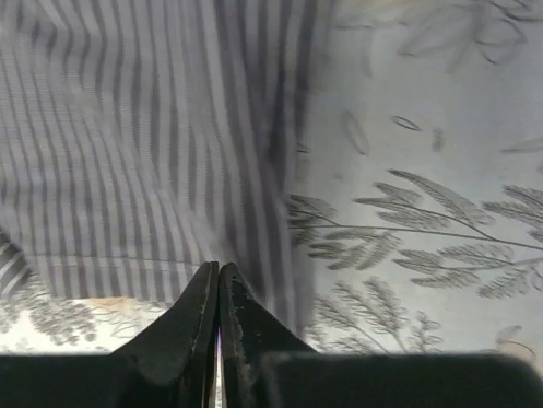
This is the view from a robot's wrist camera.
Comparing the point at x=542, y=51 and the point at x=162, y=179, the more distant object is the point at x=162, y=179.
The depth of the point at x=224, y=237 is 0.166 m.
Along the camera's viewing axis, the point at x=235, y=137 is 0.148 m out.
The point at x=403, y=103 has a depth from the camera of 0.128 m.
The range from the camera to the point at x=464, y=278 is 0.141 m.
